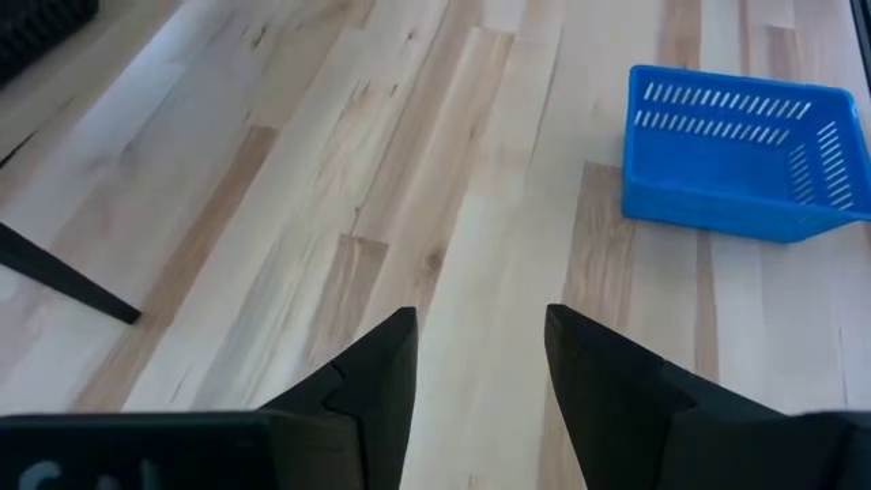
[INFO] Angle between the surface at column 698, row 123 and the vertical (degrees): 7 degrees
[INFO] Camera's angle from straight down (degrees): 28 degrees
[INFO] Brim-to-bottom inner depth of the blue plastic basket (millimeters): 55 mm
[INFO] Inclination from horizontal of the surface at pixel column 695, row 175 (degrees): 1 degree
